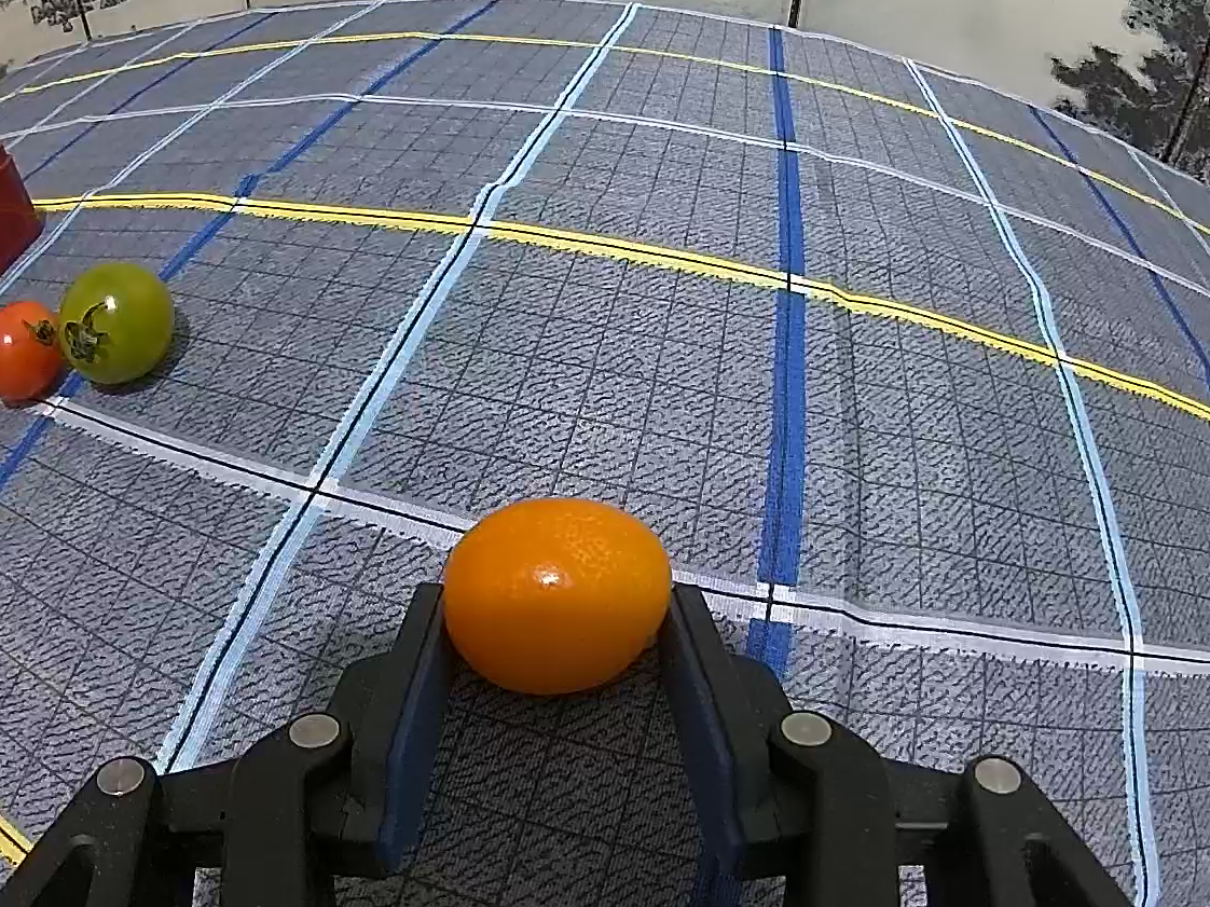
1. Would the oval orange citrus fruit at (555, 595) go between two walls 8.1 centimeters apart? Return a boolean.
True
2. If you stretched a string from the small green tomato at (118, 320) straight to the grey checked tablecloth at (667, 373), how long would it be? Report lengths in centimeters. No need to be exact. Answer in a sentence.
The direct distance between the small green tomato at (118, 320) and the grey checked tablecloth at (667, 373) works out to 15 centimeters.
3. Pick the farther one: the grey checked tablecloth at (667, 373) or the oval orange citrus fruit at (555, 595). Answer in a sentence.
Out of the grey checked tablecloth at (667, 373) and the oval orange citrus fruit at (555, 595), the one further from the camera is the grey checked tablecloth.
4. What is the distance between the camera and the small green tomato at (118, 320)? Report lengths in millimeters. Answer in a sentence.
The small green tomato at (118, 320) has a depth from the camera of 150 millimeters.
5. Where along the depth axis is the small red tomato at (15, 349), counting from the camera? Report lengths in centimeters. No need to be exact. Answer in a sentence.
Relative to the camera, the small red tomato at (15, 349) sits at a depth of 15 centimeters.
